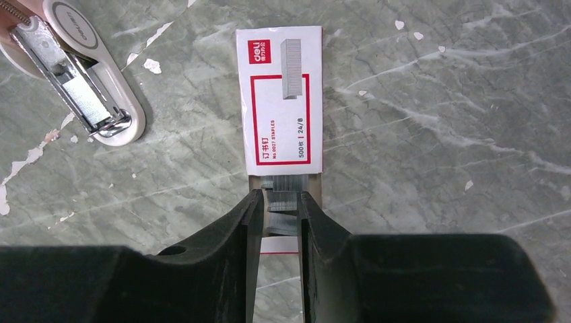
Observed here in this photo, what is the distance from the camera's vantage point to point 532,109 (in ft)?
0.485

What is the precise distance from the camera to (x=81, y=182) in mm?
162

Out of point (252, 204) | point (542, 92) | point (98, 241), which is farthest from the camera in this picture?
point (98, 241)

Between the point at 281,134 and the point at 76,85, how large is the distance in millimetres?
95

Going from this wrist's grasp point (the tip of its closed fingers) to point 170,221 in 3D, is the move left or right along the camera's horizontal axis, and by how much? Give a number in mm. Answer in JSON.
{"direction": "left", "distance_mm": 64}

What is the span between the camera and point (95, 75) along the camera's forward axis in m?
0.135

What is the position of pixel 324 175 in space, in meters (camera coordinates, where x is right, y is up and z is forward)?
(0.018, -0.009, 0.159)

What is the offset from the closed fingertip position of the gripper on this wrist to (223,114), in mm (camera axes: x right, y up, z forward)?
(-29, 42, 1)

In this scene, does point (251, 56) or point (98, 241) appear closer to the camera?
point (251, 56)

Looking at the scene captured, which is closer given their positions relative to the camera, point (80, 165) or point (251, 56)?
point (251, 56)

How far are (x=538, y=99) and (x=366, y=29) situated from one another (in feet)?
0.313

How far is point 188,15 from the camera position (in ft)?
0.452

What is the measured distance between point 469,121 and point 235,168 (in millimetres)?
125

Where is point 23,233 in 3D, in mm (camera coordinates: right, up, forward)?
(-158, -44, 171)

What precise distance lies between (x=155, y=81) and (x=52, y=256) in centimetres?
13.1

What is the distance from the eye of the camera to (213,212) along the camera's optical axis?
0.166 meters

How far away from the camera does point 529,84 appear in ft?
0.475

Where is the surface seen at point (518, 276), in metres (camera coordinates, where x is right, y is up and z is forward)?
(0.025, -0.013, 0.031)

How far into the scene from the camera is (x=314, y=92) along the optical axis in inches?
5.30

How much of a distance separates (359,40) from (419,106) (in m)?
0.046

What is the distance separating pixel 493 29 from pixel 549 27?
2.6 cm

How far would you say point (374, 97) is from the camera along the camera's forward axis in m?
0.147

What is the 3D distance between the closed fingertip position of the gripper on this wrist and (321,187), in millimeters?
23

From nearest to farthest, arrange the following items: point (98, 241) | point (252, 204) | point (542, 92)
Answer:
point (252, 204) < point (542, 92) < point (98, 241)

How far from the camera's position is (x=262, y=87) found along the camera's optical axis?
0.134 meters

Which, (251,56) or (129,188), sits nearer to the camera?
(251,56)

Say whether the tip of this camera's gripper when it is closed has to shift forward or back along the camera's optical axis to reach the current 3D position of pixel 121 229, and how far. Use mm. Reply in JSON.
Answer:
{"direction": "forward", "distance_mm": 20}
